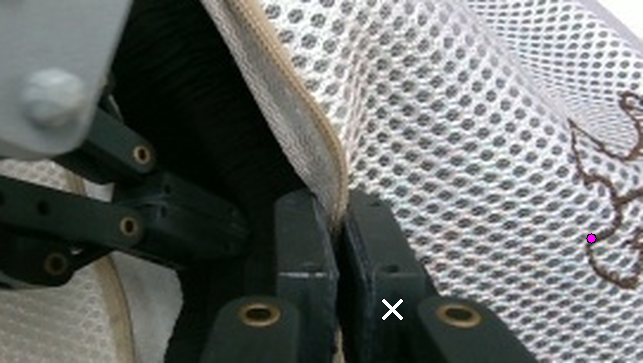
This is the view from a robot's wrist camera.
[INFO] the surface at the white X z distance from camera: 7.6 cm
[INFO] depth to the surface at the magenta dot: 16.9 cm
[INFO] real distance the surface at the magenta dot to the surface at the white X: 11.9 cm
